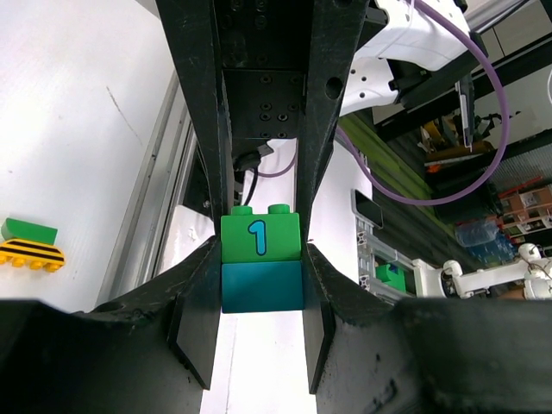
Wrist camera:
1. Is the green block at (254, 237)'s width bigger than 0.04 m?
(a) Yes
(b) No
(b) No
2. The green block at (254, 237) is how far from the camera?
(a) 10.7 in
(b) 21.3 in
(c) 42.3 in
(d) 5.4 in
(d) 5.4 in
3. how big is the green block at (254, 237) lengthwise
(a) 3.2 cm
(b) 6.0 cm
(a) 3.2 cm
